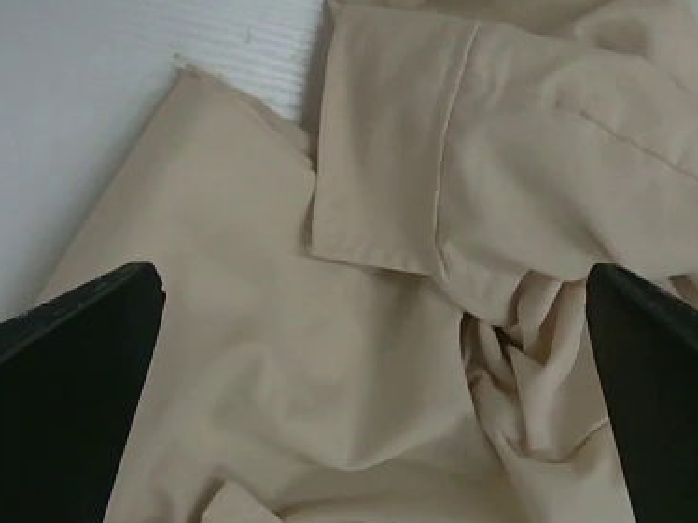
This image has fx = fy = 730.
Looking at the spot at pixel [157, 320] and the spot at pixel [198, 268], the camera sits closer to the spot at pixel [157, 320].
The camera sees the folded cloth at [519, 135] at a depth of thirty centimetres.
The spot at pixel [598, 419] appears at a camera distance of thirty-one centimetres.
Out of the spot at pixel [34, 395] and the spot at pixel [41, 247], closest to the camera is the spot at pixel [34, 395].
